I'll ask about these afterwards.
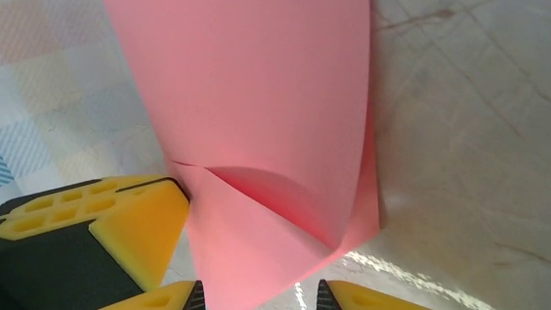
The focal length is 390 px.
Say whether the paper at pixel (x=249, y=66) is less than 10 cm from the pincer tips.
Yep
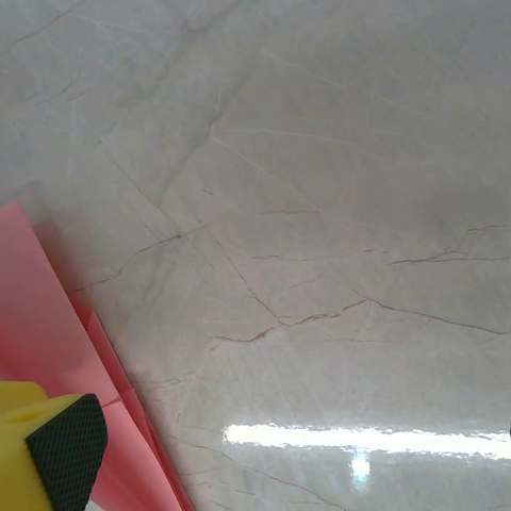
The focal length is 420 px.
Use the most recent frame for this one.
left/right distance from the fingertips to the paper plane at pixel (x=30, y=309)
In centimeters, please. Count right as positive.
-13.4
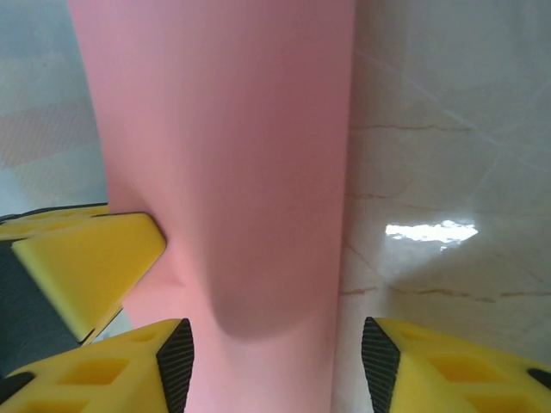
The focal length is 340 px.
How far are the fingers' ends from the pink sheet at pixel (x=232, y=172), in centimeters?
4.7
